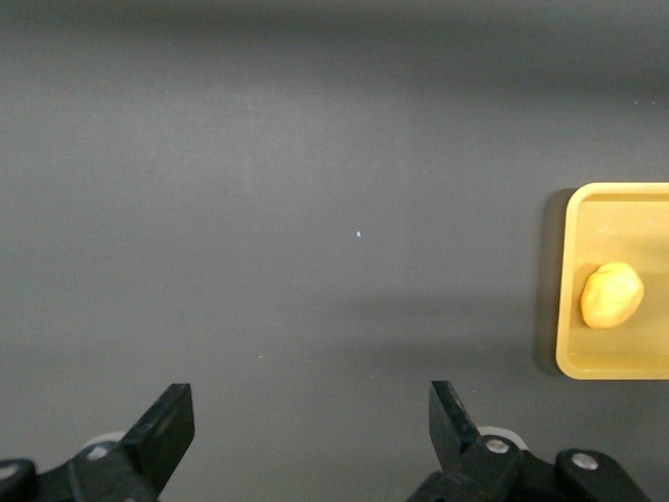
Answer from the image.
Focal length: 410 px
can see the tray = 1
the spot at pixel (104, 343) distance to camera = 22.1 in
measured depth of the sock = not in view
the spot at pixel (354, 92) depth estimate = 20.6 in
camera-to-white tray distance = white tray not visible
